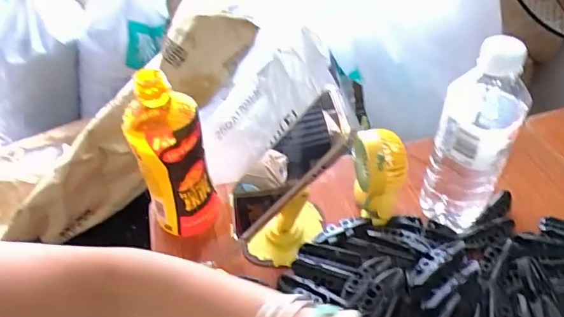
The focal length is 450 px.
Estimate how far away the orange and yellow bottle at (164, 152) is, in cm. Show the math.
Endpoints: (149, 68), (186, 236)
Actual size: about 17.4 cm
Size in pixels = sqrt((186 - 149)^2 + (236 - 68)^2) = 172 px
Distance = focal length * actual size / size in pixels = 450 * 17.4 / 172 = 45.5 cm
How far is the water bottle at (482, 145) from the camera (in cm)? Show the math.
Endpoints: (516, 37), (435, 220)
Actual size: about 19.5 cm
Size in pixels = sqrt((516 - 435)^2 + (220 - 37)^2) = 200 px
Distance = focal length * actual size / size in pixels = 450 * 19.5 / 200 = 43.9 cm
